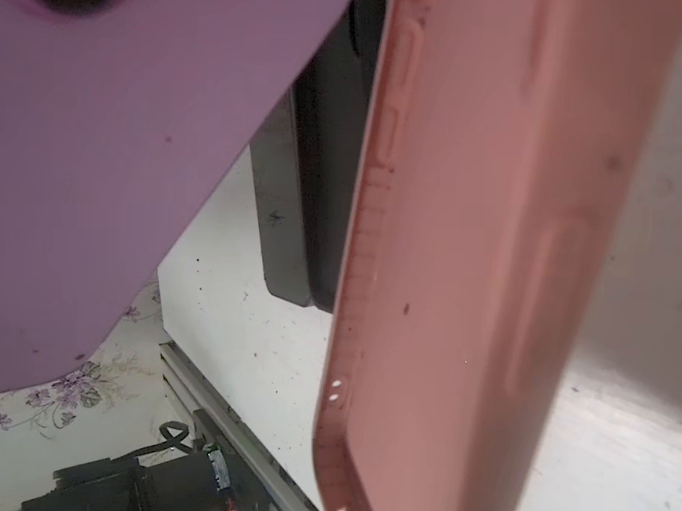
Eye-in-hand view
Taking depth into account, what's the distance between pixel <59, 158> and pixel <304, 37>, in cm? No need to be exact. 6
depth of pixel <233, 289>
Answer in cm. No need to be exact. 43
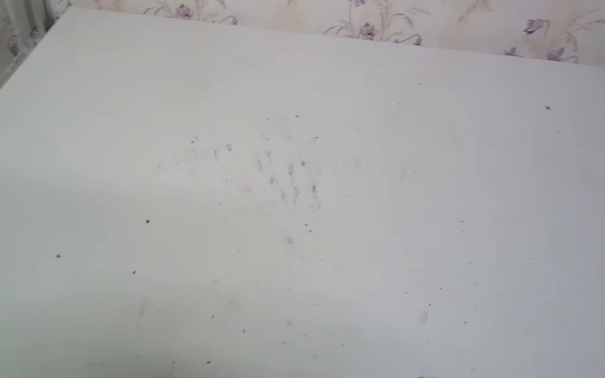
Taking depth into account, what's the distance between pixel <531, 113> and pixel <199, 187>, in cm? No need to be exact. 35
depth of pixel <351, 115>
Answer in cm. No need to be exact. 40
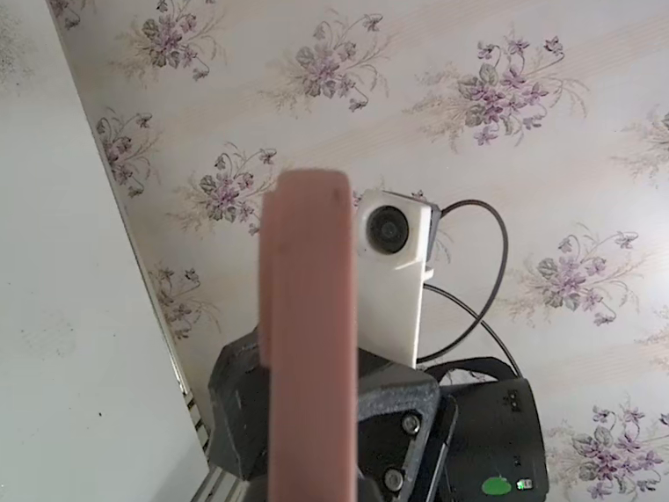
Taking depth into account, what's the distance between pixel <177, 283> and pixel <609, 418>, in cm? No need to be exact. 60
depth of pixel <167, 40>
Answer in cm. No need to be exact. 76
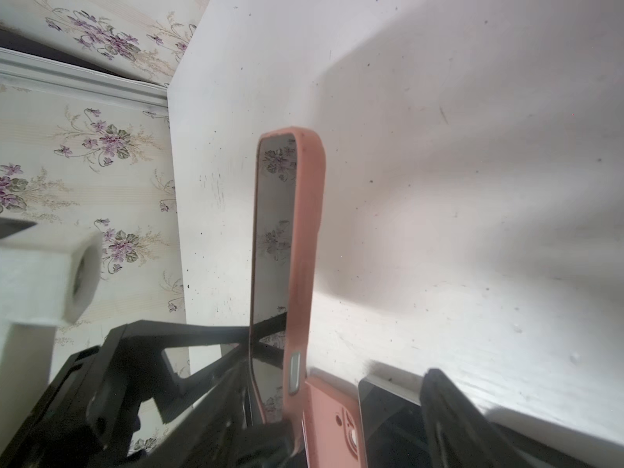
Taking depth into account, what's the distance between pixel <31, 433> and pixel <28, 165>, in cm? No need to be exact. 63
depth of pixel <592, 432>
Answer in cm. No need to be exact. 9
